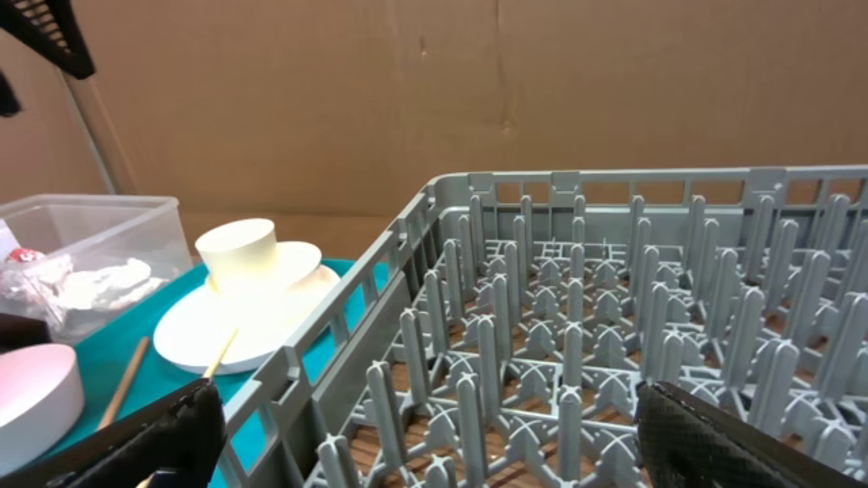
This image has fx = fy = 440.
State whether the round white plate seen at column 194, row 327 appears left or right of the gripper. Left.
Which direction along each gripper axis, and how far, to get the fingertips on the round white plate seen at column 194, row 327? 22.9 cm left, 17.9 cm down, 27.7 cm forward.
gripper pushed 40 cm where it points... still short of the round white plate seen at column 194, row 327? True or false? False.
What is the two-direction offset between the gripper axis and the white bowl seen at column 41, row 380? 30.3 cm left, 16.7 cm down.
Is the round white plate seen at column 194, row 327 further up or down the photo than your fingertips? Up.
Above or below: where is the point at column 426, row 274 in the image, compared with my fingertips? Above.
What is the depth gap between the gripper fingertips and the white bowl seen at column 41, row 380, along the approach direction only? 18.9 cm.
